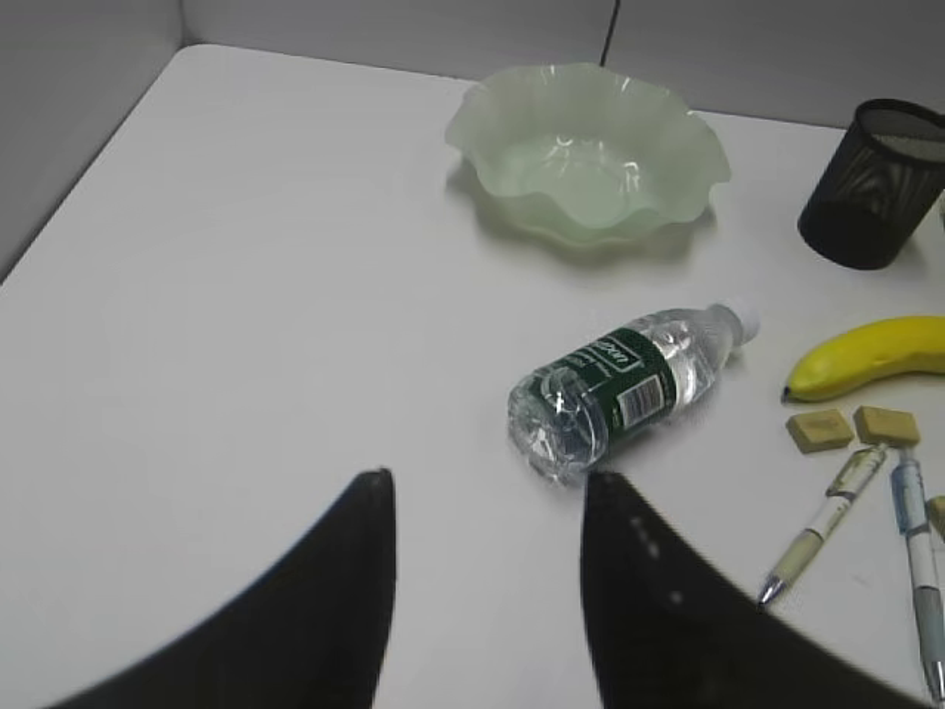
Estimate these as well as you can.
gripper advance to level with the banana: 33 cm
nearest to gripper (the yellowish eraser seen at (815, 432) | the bottle): the bottle
sideways alignment to the banana: right by 25 cm
